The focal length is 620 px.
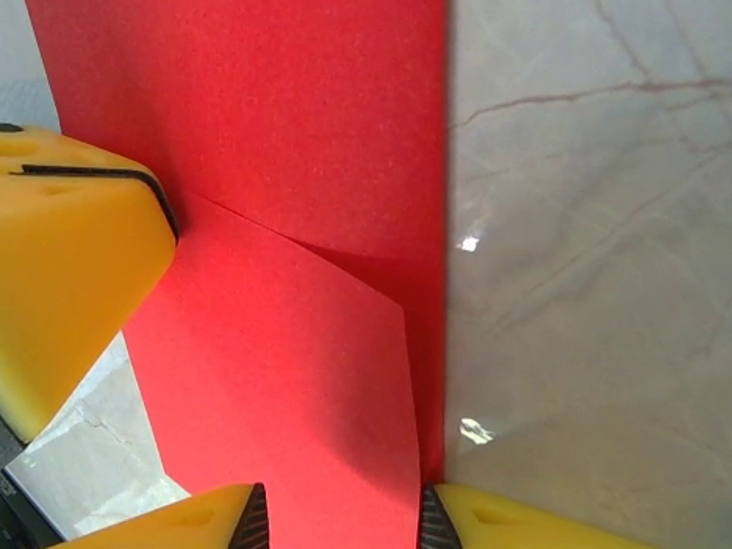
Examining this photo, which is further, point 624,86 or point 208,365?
point 208,365

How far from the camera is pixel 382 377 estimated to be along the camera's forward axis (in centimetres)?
8.8

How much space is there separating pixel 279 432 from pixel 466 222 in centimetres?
6.5

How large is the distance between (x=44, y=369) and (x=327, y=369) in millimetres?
42

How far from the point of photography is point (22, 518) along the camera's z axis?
1.252ft

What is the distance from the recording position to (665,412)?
62 mm

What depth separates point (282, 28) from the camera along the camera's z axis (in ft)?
0.244

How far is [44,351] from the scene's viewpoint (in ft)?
0.282

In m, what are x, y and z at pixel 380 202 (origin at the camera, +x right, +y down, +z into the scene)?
(0.002, -0.009, 0.075)

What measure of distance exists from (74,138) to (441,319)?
3.58 inches

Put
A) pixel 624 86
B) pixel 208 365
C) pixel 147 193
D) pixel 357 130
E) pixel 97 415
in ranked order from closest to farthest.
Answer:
pixel 624 86
pixel 357 130
pixel 147 193
pixel 208 365
pixel 97 415

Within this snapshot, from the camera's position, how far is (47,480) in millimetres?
313

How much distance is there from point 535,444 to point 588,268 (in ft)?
0.084

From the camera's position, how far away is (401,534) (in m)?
0.101

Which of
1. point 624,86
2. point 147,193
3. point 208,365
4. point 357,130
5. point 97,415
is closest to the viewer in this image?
point 624,86

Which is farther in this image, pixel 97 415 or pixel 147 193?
pixel 97 415

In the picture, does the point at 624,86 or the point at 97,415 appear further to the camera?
the point at 97,415

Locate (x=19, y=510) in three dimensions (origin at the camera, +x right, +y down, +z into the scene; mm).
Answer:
(-226, 154, 384)

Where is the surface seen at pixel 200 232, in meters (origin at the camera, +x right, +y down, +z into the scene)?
(-0.028, -0.007, 0.105)

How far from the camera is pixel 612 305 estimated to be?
0.202 ft

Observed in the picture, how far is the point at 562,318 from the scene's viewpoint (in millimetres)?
66
